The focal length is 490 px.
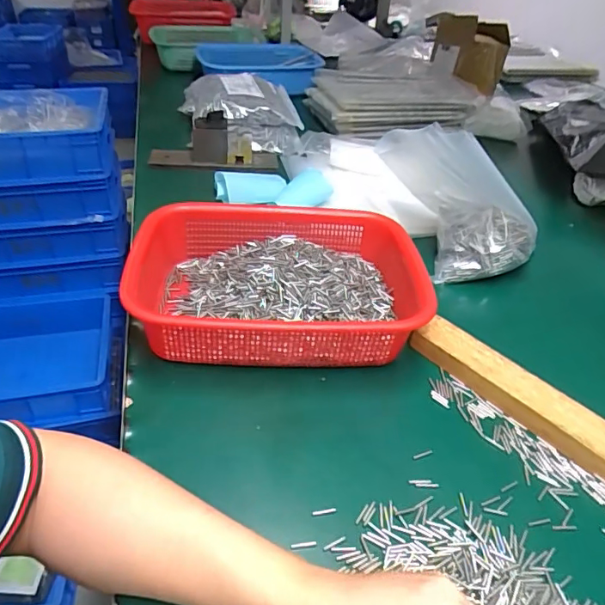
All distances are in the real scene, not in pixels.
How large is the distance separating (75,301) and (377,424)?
984 millimetres

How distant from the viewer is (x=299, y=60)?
1.105 meters

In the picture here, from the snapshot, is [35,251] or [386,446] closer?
[386,446]

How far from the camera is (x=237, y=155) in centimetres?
79.8

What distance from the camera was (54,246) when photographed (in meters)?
1.090

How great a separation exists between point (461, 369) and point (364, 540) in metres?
0.191

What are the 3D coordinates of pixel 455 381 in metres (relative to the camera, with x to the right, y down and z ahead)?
(0.144, 0.074, 0.474)

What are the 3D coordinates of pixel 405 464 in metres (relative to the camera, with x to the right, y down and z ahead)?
(0.082, 0.129, 0.401)

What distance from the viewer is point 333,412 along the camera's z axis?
435 mm

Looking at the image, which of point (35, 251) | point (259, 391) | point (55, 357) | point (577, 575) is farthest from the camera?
point (55, 357)

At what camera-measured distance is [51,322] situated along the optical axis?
1184mm

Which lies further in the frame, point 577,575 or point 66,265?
point 66,265

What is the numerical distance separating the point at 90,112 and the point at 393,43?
2.675 feet

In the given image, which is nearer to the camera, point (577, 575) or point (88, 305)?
point (577, 575)

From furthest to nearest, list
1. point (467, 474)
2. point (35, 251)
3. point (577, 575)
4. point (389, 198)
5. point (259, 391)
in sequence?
point (35, 251), point (389, 198), point (259, 391), point (467, 474), point (577, 575)

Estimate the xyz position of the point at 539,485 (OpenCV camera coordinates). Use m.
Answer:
(0.185, 0.143, 0.399)

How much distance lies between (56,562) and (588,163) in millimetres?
831

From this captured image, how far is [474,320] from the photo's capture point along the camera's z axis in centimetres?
61.5

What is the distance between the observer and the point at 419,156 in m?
0.608

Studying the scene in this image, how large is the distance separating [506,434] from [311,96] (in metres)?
0.820

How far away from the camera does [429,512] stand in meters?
0.372

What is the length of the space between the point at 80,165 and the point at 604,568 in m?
1.049

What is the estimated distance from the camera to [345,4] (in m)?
1.584
